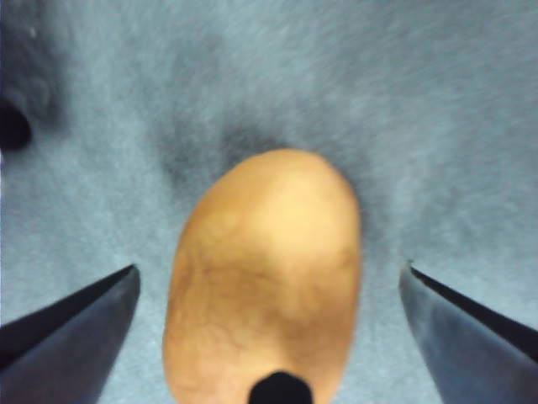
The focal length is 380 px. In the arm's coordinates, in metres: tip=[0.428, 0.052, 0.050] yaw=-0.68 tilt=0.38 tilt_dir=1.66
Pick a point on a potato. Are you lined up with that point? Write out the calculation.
Potato: at (265, 270)
Going straight down, the gripper lands at: (278, 292)
Offset right in the picture ≈ 0.004 m
Offset up in the picture ≈ 0.015 m
Picture right, in the arm's axes = (cos(yaw), sin(yaw)) = (cos(-0.68), sin(-0.68)) = (0.778, -0.629)
Picture up, in the arm's axes = (-sin(yaw), cos(yaw)) = (0.629, 0.778)
Move = offset right × picture right + offset up × picture up = 0.004 × (0.778, -0.629) + 0.015 × (0.629, 0.778) = (0.013, 0.009) m
Target = tip + move = (0.428, 0.052) + (0.013, 0.009) = (0.441, 0.061) m
Length of the move = √(0.013² + 0.009²) = 0.016 m
Lined up (within 0.02 m)? 0.016 < 0.02, so yes
